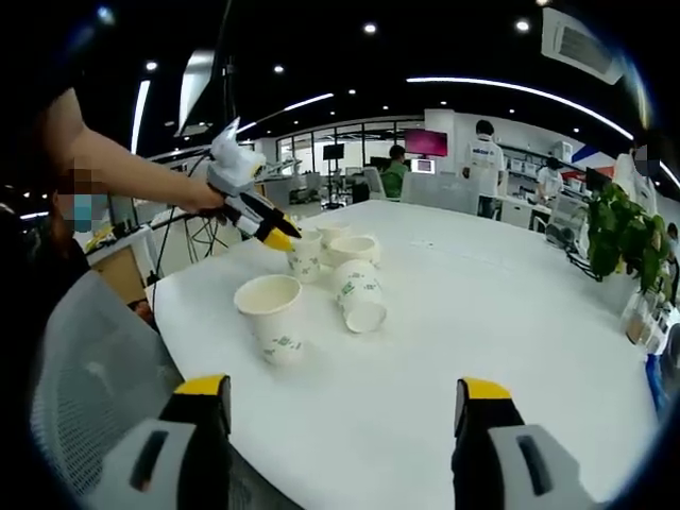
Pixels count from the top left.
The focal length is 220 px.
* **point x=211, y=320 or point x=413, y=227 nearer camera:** point x=211, y=320
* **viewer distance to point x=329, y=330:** 29.8 centimetres
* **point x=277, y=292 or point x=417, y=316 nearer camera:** point x=277, y=292
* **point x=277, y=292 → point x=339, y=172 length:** 506.7 centimetres
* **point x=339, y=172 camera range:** 477.7 centimetres
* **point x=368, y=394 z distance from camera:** 20.4 centimetres
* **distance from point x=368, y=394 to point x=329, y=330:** 11.3 centimetres
